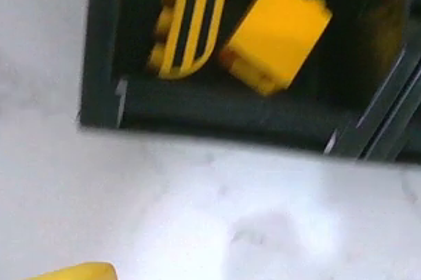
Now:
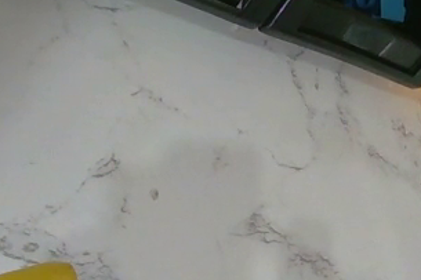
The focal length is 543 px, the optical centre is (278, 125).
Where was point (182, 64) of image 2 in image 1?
[283, 198]
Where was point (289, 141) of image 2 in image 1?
[405, 259]
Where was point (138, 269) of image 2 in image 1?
out of view
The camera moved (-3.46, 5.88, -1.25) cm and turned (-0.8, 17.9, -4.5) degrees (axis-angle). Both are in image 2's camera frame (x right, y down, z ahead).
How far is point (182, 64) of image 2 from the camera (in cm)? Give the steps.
Match in image 1: (283, 198)
Lens distortion: small
With the camera's turn undone = (283, 198) rotated by (0.8, -17.9, 4.5) degrees = (103, 187)
Shift in y = 187 - 64 = 123 px
Pixels from centre = 187 - 125 = 62 px
Depth = (focal length * move down - pixels from centre * move ahead) / shift = (543 * 5.88 - 62 * (-1.25)) / 123 = (3192.84 - (-77.5)) / 123 = 3270.34 / 123 = 26.6 cm
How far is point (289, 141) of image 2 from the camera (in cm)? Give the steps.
Match in image 1: (405, 259)
Lens distortion: small
With the camera's turn undone = (405, 259) rotated by (0.8, -17.9, 4.5) degrees = (223, 251)
Shift in y = 251 - 141 = 110 px
Pixels from centre = 251 - 125 = 126 px
Depth = (focal length * move down - pixels from centre * move ahead) / shift = (543 * 5.88 - 126 * (-1.25)) / 110 = (3192.84 - (-157.5)) / 110 = 3350.34 / 110 = 30.5 cm
